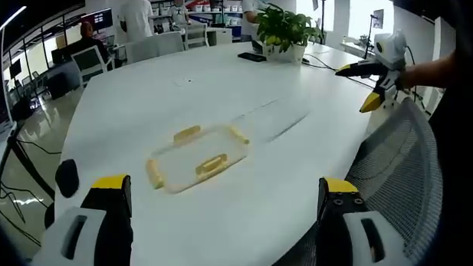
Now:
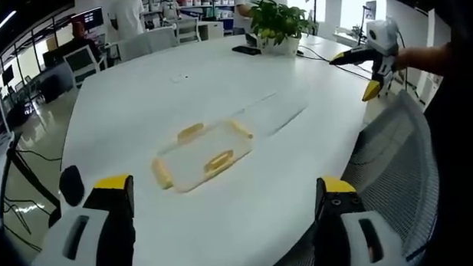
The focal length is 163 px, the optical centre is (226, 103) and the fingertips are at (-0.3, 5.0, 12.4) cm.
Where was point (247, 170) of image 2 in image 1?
[240, 175]
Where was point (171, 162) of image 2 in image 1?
[165, 163]
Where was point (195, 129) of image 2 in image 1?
[191, 131]
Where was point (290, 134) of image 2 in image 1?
[289, 141]
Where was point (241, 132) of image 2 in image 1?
[238, 137]
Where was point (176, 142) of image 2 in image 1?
[172, 144]
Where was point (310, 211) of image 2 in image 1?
[310, 215]
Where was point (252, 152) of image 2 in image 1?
[248, 158]
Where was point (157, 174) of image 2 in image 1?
[150, 174]
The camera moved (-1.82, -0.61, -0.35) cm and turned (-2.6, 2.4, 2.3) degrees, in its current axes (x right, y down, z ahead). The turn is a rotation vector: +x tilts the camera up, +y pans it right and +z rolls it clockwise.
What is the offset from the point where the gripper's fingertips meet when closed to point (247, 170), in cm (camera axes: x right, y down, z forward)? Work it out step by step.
In image 1: (240, 175)
Lens distortion: too large to triangulate
Depth ≈ 26.9 cm
Right of the camera ≈ 3.6 cm
Down from the camera ≈ 11.8 cm
From the fingertips = (right, down, depth) − fingertips = (3.6, 11.8, 26.9) − (-0.3, 5.0, 12.4) = (3.9, 6.8, 14.5) cm
Would closing now pinch that exact spot? no
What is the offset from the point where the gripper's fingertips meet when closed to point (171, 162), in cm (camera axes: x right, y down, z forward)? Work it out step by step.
In image 1: (165, 163)
Lens distortion: too large to triangulate
Depth ≈ 28.3 cm
Right of the camera ≈ -10.5 cm
Down from the camera ≈ 11.2 cm
From the fingertips = (right, down, depth) − fingertips = (-10.5, 11.2, 28.3) − (-0.3, 5.0, 12.4) = (-10.2, 6.2, 15.9) cm
Would closing now pinch that exact spot? no
